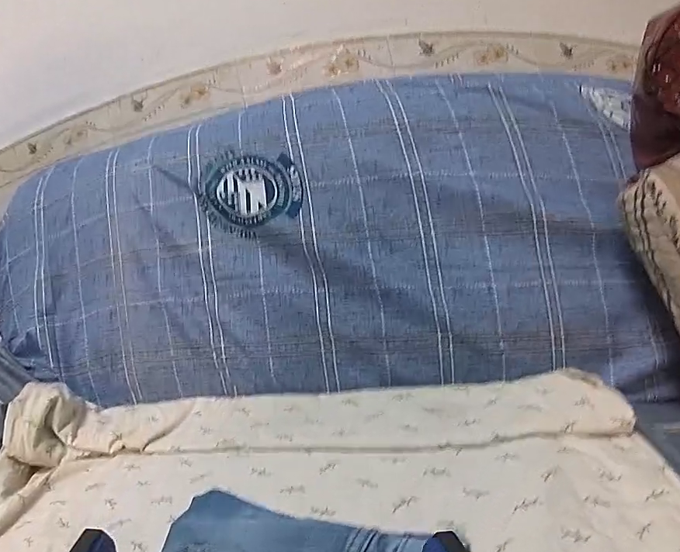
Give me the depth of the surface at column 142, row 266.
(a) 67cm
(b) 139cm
a
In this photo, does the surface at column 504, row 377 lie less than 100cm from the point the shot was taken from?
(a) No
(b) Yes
b
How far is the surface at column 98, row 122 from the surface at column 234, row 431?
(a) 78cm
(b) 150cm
a
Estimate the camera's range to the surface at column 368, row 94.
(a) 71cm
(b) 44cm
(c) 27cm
a
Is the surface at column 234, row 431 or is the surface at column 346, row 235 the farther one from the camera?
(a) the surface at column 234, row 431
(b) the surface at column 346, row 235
b
